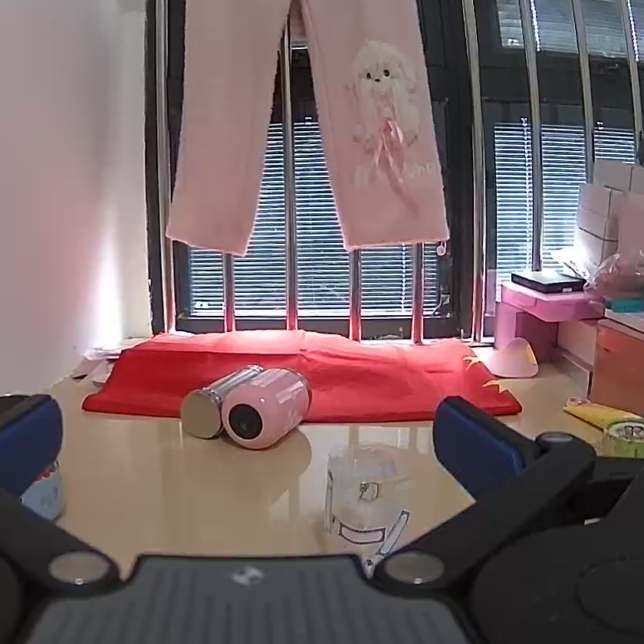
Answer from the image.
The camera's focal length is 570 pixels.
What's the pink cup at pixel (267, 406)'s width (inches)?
Roughly 3.1 in.
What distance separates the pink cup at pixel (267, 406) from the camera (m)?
Roughly 0.651 m.
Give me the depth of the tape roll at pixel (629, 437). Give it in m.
Roughly 0.512 m.
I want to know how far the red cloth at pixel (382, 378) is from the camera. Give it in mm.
Roughly 881 mm.
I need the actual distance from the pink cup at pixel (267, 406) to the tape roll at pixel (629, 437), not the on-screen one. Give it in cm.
Roughly 42.5 cm.
